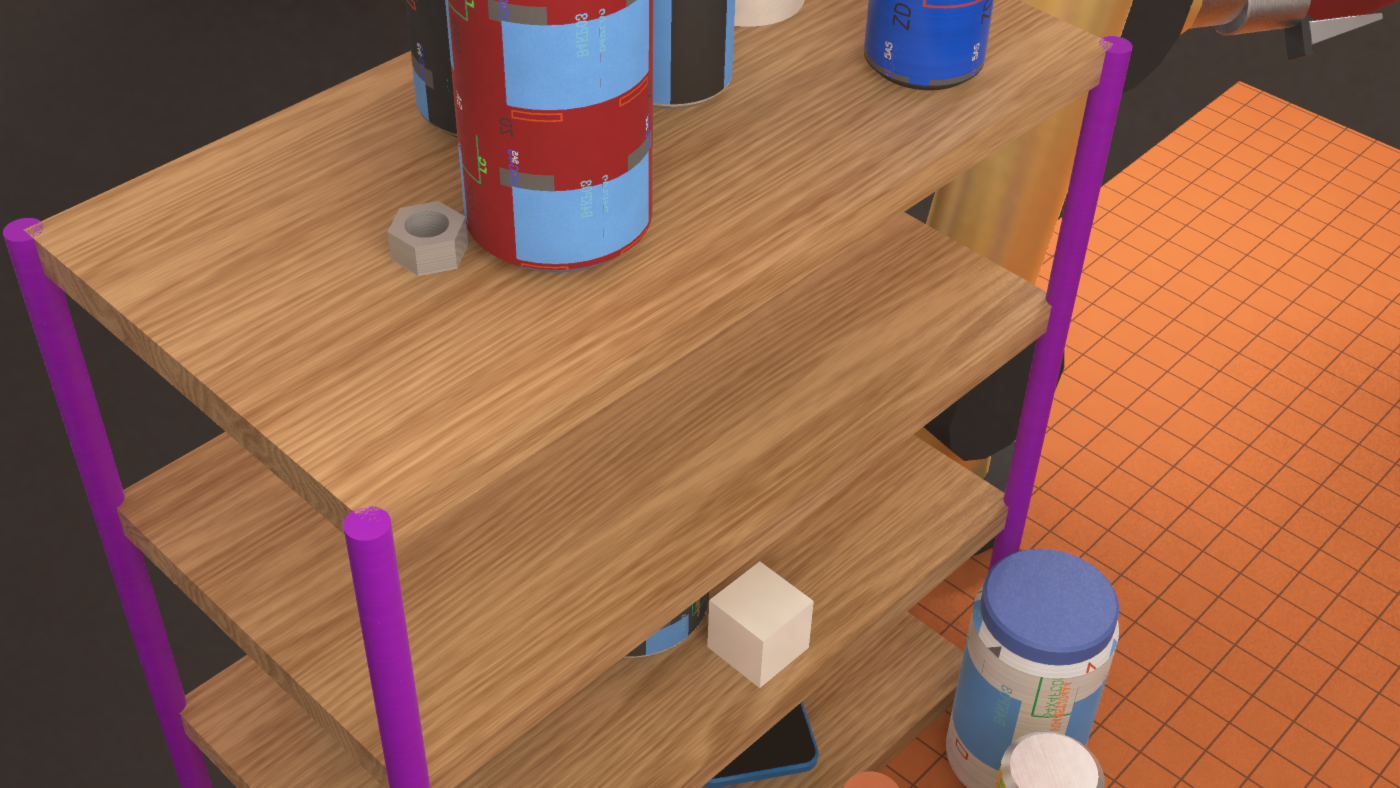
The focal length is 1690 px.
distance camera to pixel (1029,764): 87 centimeters
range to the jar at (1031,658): 91 centimeters
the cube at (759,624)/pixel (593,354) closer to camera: Pixel (593,354)
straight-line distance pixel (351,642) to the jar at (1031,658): 39 centimeters
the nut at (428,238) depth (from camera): 62 centimeters
